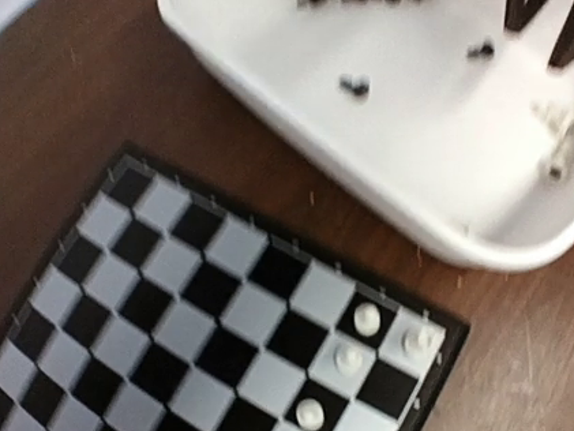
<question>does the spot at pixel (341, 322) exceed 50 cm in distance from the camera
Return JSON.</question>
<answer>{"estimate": false}</answer>
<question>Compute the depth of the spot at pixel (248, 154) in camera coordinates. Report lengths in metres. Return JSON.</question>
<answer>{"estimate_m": 0.346}</answer>
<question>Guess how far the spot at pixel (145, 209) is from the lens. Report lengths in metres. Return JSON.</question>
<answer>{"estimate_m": 0.315}</answer>
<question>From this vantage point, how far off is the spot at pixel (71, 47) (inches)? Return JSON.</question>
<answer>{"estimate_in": 16.2}</answer>
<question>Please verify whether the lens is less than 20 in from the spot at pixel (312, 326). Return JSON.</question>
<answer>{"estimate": true}</answer>
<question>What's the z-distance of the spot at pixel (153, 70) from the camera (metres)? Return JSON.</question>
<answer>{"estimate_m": 0.388}</answer>
